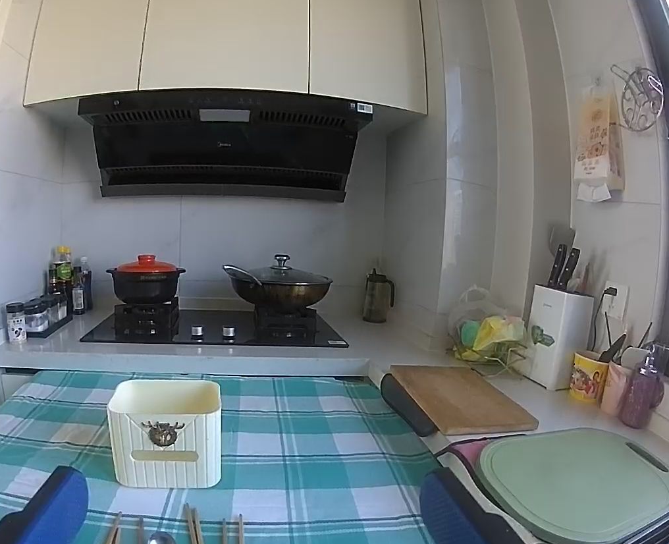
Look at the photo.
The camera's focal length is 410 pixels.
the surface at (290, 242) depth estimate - 60.4 inches
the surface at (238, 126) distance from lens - 49.4 inches
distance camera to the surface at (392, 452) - 26.6 inches
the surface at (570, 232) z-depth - 41.1 inches
